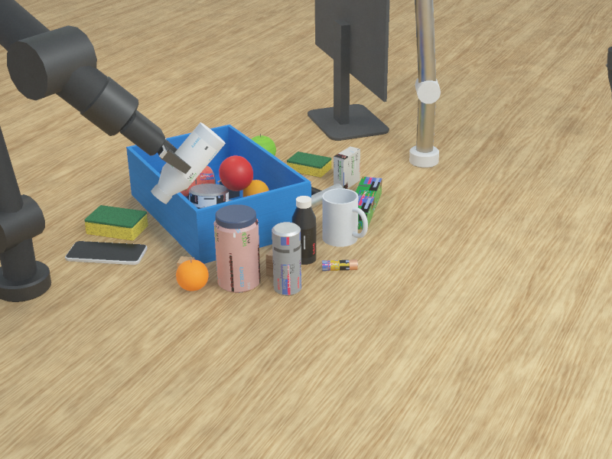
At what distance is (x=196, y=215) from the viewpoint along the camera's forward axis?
1.833m

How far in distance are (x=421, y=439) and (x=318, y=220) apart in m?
0.734

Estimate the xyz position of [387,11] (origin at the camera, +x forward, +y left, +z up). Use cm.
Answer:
(217.0, -18.8, 50.5)

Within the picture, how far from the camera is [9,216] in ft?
5.595

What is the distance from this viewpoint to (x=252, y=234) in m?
1.740

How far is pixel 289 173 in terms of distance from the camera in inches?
78.83

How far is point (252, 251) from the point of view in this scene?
5.755 ft

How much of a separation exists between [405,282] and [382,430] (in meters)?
0.440

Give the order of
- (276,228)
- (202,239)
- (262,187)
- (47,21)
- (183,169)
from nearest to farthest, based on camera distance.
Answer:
(183,169) → (276,228) → (202,239) → (262,187) → (47,21)

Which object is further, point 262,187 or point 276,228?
point 262,187

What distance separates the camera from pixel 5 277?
1775mm

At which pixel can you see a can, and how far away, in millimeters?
(287, 258), 1735 millimeters

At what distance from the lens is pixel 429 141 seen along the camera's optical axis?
227.1cm

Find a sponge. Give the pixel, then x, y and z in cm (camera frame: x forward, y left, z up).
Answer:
(116, 222), at (197.3, 39.8, 1.4)

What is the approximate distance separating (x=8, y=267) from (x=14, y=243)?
62mm

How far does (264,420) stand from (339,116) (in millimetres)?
1229

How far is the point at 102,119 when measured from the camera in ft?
4.323

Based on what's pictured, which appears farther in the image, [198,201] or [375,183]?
[375,183]

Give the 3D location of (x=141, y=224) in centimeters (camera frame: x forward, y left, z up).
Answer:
(200.0, 35.1, 1.1)
